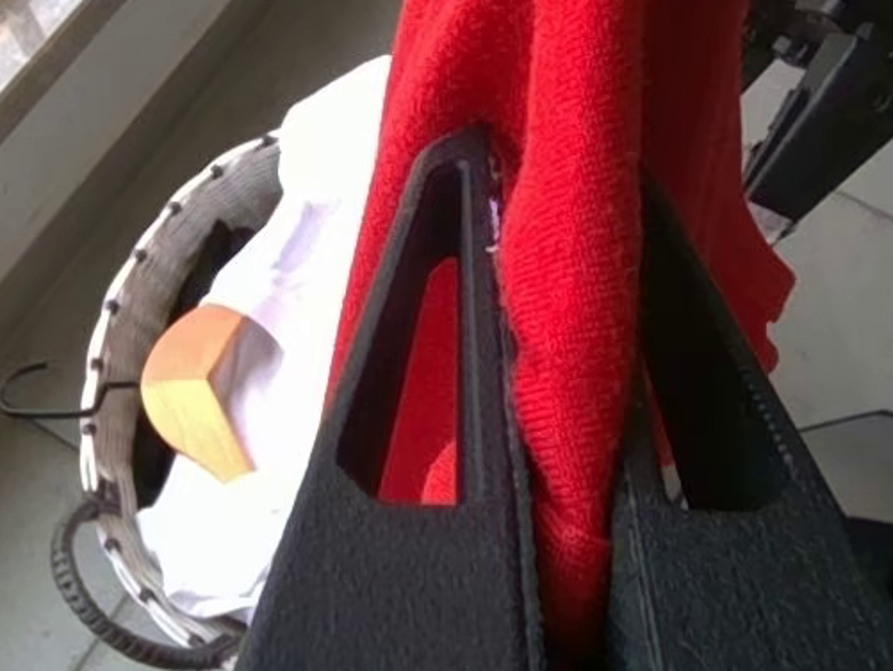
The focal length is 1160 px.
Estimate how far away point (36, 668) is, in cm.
100.8
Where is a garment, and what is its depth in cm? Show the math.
Location: (214, 521)
Edge pixels: (184, 611), (354, 69)
Size in the image = sqrt((354 - 184)^2 + (611 - 69)^2) = 568 px
Physical size ≈ 38.0 cm
Depth = focal length * physical size / size in the image = 1160 * 38.0 / 568 = 77.6 cm
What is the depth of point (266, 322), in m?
0.77
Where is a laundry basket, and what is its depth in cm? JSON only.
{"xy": [230, 197], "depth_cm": 84.1}
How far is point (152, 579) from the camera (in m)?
0.71
